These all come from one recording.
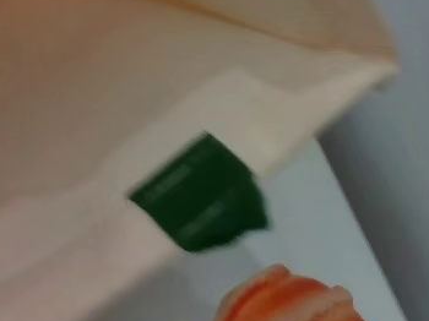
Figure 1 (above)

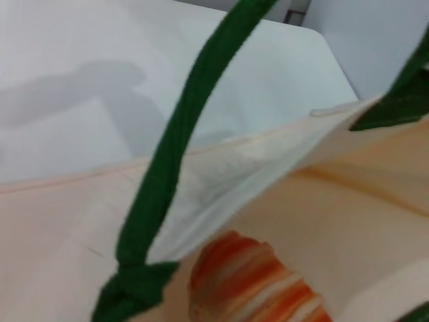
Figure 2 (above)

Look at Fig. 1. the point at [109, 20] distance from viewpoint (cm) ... 33.4
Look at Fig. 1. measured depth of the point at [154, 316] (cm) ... 34.0
